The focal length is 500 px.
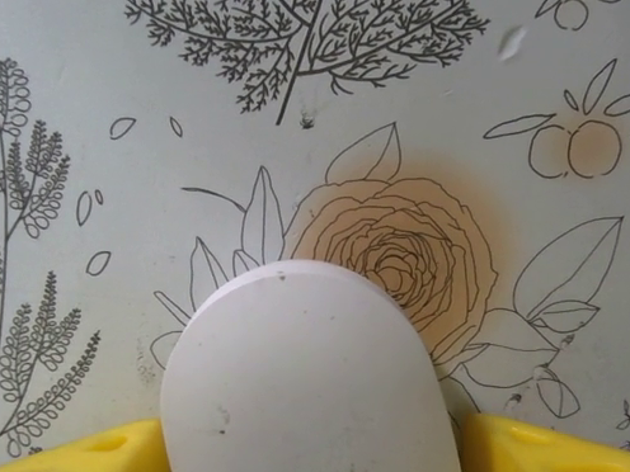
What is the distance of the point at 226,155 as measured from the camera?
0.090m

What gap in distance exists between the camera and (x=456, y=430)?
0.094 meters

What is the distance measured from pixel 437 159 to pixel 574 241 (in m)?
0.030

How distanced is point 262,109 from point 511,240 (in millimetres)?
52

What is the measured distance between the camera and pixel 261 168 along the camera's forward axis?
0.090m

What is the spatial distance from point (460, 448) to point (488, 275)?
0.106 ft

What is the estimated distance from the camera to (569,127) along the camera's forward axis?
91 millimetres

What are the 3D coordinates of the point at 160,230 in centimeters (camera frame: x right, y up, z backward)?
(-2.8, 0.1, -9.0)

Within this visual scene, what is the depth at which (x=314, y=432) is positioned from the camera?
70 mm

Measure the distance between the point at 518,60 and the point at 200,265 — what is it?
2.71 inches

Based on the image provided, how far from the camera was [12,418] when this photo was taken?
0.300 feet

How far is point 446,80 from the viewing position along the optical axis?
0.090 meters

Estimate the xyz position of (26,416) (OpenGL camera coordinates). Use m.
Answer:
(-0.055, -0.034, -0.091)

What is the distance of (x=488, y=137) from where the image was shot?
9.1 cm

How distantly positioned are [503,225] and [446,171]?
15 millimetres

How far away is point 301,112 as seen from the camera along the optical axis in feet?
0.294

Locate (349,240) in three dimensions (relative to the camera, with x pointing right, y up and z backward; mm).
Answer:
(6, -1, -91)

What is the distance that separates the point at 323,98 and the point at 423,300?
1.62 inches
